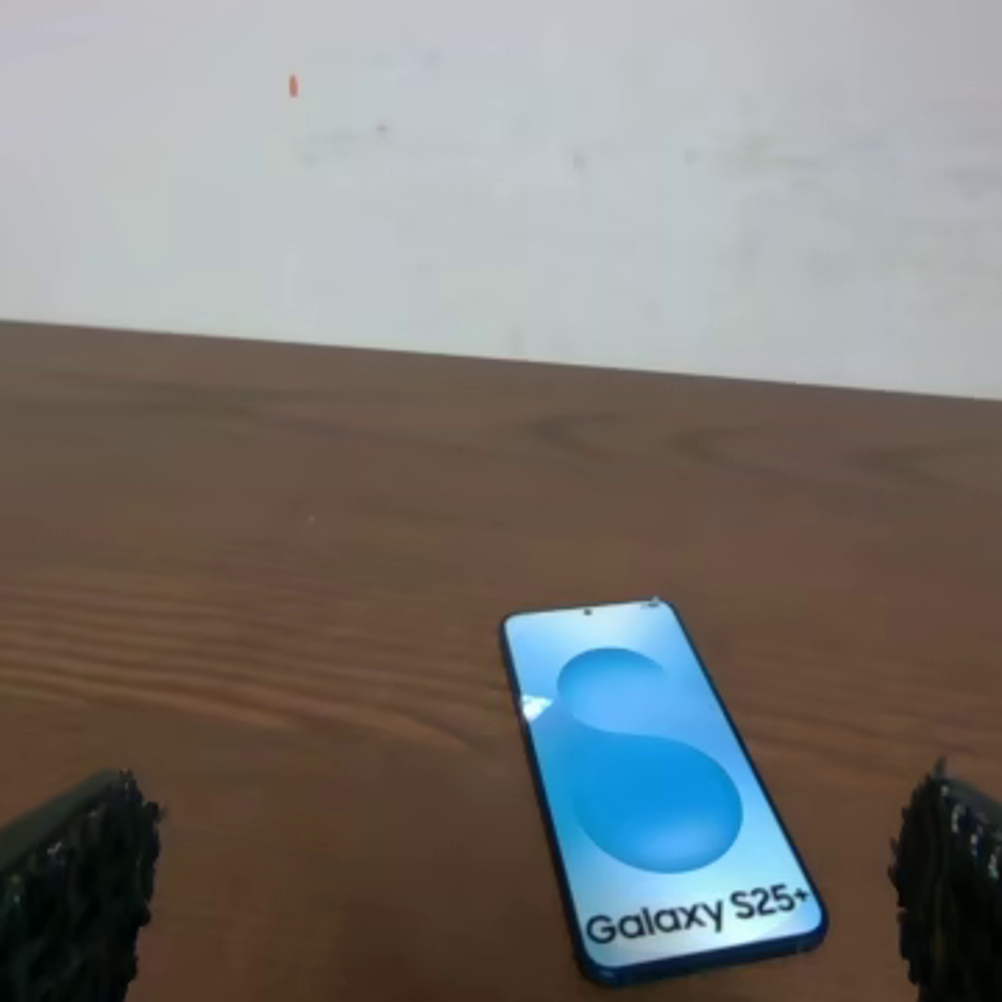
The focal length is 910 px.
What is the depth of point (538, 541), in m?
0.439
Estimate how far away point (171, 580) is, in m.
0.399
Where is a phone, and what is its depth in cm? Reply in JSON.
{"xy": [686, 886], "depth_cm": 26.9}
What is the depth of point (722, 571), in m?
0.423
